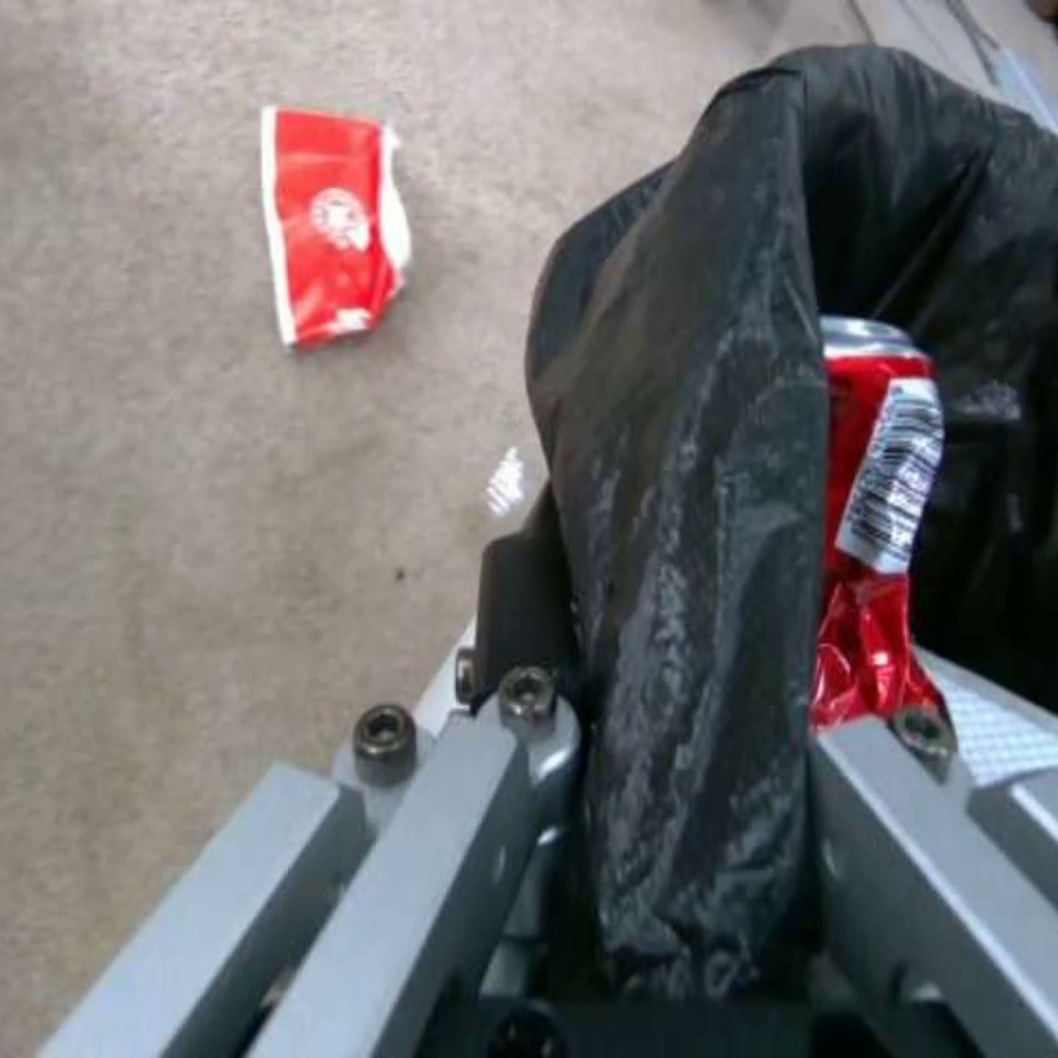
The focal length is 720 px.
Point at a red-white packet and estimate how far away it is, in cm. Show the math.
Location: (335, 221)
Endpoints: (266, 230), (406, 213)
Size in pixels = √((406 - 266)² + (230 - 213)²) = 141 px
True size ≈ 9.8 cm
Depth = focal length × true size / size in pixels = 720 × 9.8 / 141 = 50.0 cm
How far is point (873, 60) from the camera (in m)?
0.143
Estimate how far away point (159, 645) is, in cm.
37.7
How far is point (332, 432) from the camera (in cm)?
47.7
